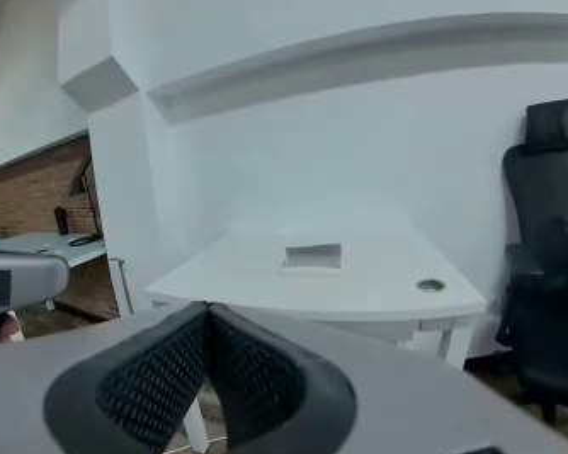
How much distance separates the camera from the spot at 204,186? Maybe 113.5 centimeters.
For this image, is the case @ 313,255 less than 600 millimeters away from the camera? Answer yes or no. no
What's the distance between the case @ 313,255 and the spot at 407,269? approx 24.6 centimeters
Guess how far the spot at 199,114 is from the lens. Approximately 104.7 centimeters.
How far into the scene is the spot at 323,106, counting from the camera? Roughly 95.6 centimeters from the viewpoint.
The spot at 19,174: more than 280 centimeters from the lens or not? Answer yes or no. no
